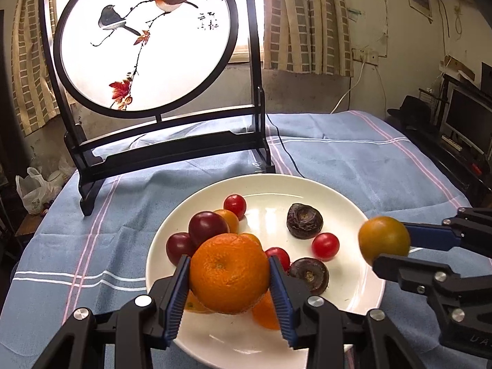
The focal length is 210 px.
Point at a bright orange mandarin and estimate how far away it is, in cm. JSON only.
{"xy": [230, 267], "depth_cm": 10.0}
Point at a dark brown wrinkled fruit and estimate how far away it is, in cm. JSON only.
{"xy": [303, 222], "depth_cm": 23.6}
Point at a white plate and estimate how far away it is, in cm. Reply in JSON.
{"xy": [230, 344], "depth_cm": 16.3}
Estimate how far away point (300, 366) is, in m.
0.123
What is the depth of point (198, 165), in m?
0.403
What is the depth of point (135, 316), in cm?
6.6
